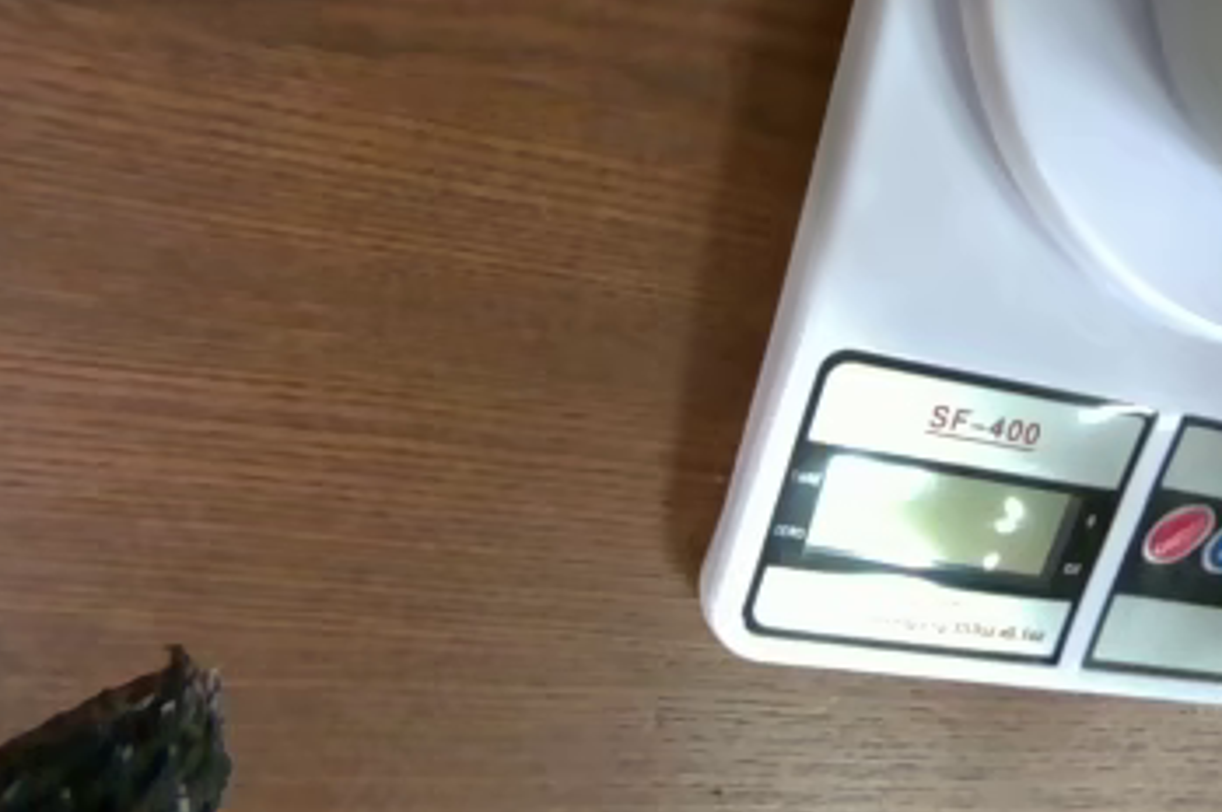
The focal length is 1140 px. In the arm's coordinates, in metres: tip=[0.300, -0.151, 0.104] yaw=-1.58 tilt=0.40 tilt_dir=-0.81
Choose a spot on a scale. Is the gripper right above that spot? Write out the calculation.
Scale: pixel (1115, 414)
Where the gripper would land: (581, 423)
Error right in the image ≈ 0.096 m
Error up in the image ≈ 0.001 m
Image right, in the arm's axes = (cos(yaw), sin(yaw)) = (cos(-1.58), sin(-1.58)) = (-0.009, -1.000)
Image up, in the arm's axes = (-sin(yaw), cos(yaw)) = (1.000, -0.009)
Move = error right · image right + error up · image up = 0.096 · (-0.009, -1.000) + 0.001 · (1.000, -0.009) = (0.000, -0.096) m
Target = tip + move = (0.300, -0.151) + (0.000, -0.096) = (0.300, -0.247) m
Distance to move = √(0.000² + (-0.096)²) = 0.096 m
Lined up (within 0.02 m)? 0.096 ≥ 0.02, so no
